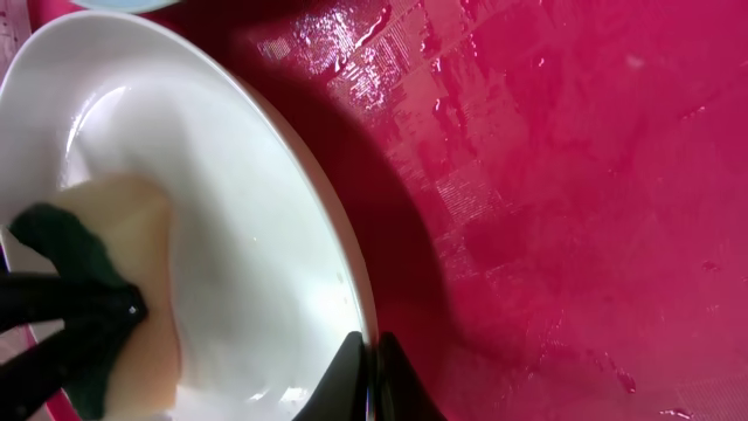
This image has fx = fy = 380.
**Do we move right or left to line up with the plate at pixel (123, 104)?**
left

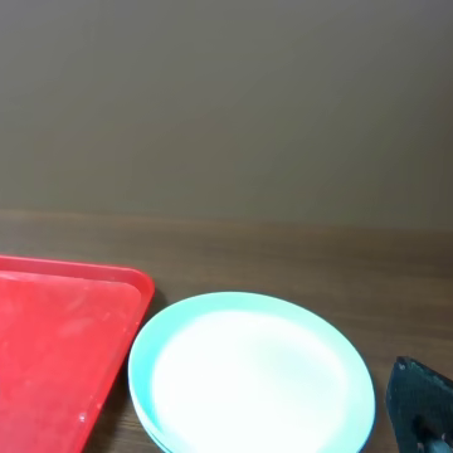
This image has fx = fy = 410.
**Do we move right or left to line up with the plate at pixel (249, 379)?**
right

